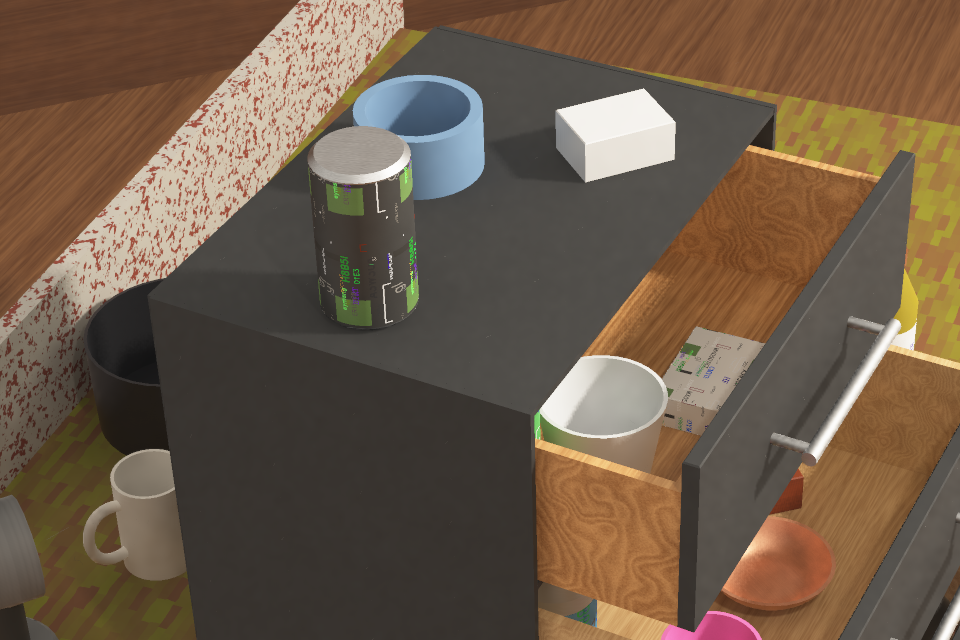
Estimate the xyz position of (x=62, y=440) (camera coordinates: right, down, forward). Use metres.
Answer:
(-0.390, 0.113, 2.147)

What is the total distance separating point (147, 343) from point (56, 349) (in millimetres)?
113

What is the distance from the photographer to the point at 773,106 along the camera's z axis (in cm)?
172.4

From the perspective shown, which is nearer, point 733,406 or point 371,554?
point 733,406

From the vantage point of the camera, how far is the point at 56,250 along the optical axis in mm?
3848

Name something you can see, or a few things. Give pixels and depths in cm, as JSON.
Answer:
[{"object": "bowl", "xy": [782, 567], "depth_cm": 174.4}, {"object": "box", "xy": [615, 135], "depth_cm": 163.6}]

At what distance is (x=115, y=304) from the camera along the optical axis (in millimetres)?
2168

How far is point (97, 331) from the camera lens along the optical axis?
7.059ft

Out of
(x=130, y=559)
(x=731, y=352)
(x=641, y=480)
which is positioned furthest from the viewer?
(x=130, y=559)

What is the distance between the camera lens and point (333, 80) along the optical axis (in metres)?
2.602

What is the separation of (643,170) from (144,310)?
27.54 inches

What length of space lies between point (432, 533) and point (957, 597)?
1.235 feet

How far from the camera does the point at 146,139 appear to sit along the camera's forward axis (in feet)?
13.522

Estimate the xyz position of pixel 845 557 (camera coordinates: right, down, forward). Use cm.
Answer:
(27.9, 18.1, 175.7)

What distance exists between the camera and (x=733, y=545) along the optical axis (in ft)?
4.978

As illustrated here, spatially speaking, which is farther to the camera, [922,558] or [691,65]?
[691,65]

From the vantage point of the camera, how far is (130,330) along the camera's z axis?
2196 mm

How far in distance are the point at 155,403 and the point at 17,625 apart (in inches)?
11.81
